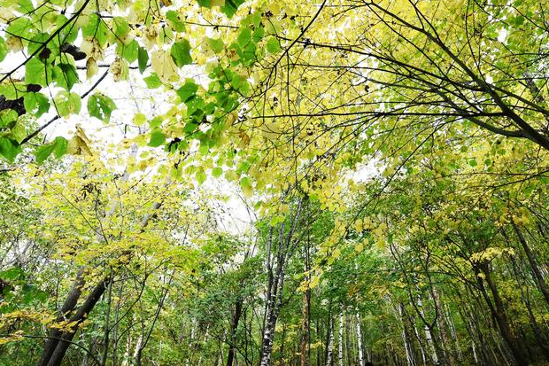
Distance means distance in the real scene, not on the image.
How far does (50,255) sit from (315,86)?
28.3 ft

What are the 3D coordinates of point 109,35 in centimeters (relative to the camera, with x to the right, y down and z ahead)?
(-75, -67, 144)

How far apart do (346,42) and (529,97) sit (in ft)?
10.1

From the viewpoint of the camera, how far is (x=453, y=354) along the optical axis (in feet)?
48.1

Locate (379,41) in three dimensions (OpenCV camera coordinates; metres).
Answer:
(1.14, -1.51, 3.38)

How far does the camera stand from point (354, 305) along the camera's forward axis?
9.89m

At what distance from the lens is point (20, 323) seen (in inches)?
229

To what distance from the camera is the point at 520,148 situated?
3.74 m

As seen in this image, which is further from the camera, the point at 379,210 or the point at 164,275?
the point at 164,275

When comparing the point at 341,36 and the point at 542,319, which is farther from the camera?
the point at 542,319

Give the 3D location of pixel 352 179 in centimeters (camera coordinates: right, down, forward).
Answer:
(98, -2, 374)

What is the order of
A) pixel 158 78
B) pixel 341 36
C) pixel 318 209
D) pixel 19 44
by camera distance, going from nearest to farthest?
1. pixel 19 44
2. pixel 158 78
3. pixel 341 36
4. pixel 318 209

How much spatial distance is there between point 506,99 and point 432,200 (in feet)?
6.61

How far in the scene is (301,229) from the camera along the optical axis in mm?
9392

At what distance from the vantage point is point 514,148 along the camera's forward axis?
357 cm

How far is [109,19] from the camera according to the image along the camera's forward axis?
1457 mm

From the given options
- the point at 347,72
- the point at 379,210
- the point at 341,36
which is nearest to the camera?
the point at 347,72

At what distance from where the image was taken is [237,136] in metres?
2.16

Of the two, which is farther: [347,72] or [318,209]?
[318,209]

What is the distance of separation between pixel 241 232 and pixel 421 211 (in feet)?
25.4

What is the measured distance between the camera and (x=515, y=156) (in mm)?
3647

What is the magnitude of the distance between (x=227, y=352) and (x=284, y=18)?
13.5 metres

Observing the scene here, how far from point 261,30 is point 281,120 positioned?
138 centimetres
